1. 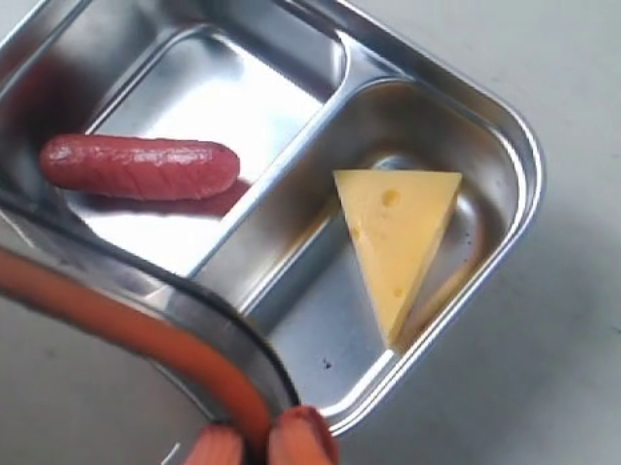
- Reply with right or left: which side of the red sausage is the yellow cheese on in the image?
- right
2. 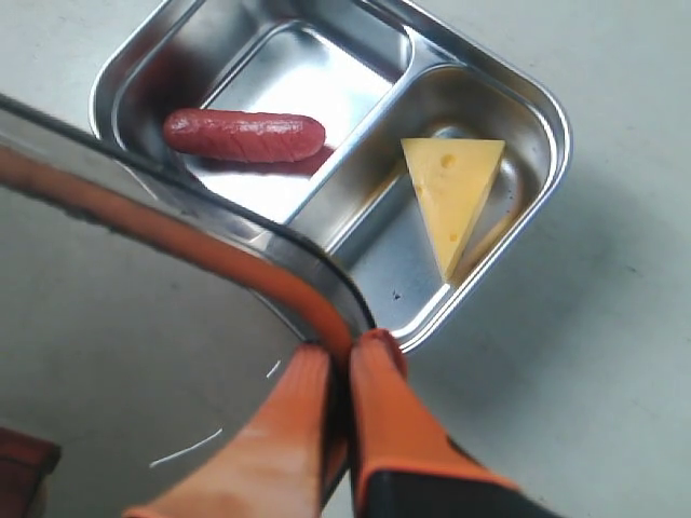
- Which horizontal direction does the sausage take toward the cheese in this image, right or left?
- right
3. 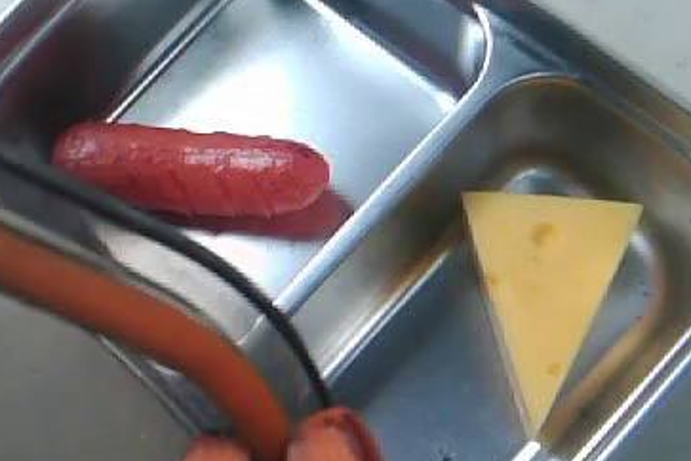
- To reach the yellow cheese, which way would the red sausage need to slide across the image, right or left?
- right
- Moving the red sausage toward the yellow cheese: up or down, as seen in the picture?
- down
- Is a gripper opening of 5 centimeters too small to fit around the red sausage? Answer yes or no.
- no
